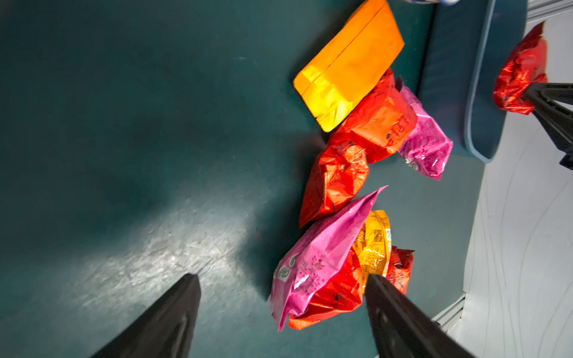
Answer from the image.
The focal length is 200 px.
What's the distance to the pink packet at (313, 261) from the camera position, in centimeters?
The camera sees the pink packet at (313, 261) at a depth of 14.9 cm.
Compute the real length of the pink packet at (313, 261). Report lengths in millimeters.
A ruler laid along the pink packet at (313, 261) would read about 122 mm.
